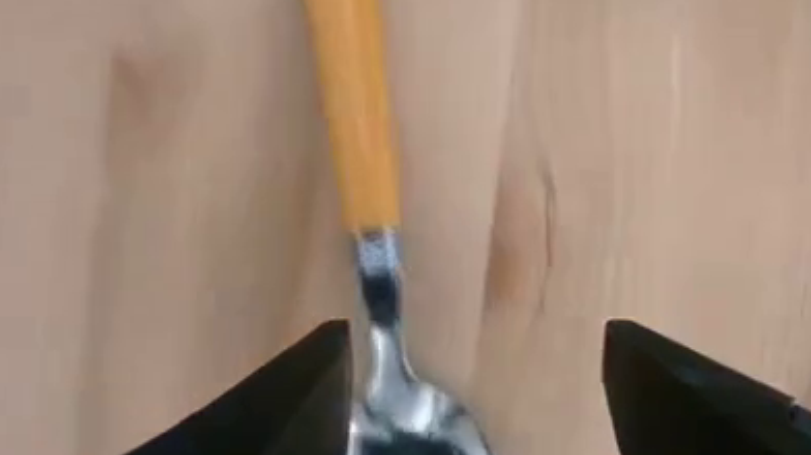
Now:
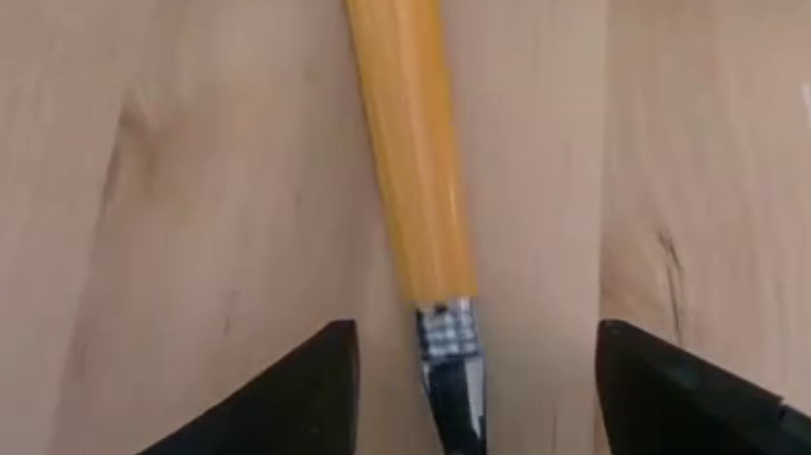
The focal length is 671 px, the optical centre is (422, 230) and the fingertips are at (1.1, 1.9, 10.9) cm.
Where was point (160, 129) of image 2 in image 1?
[146, 73]
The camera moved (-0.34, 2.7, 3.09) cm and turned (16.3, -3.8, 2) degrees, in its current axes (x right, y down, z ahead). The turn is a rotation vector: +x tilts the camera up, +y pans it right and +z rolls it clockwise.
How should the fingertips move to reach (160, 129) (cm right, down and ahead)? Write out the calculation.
Match in image 1: (146, 73)
Lens distortion: small
With the camera's turn undone = (146, 73) rotated by (-16.3, 3.8, -2) degrees = (201, 277)
Shift in y = 277 − 129 = 148 px
Pixels from centre = 277 − 230 = 47 px
Depth = (focal length × move down − pixels from centre × move ahead) / shift = (671 × 2.7 − 47 × 3.09) / 148 = (1811.7 − 145.23) / 148 = 1666.47 / 148 = 11.3 cm
Right of the camera = (x − centre x) × depth / focal length = (160 − 422) × 11.3 / 671 = -4.4 cm
Down from the camera = (y − centre y) × depth / focal length = (129 − 230) × 11.3 / 671 = -1.7 cm
From the fingertips = (right, down, depth) − fingertips = (-4.4, -1.7, 11.3) − (1.1, 1.9, 10.9) = (-5.5, -3.6, 0.4) cm
Between the fingers? no
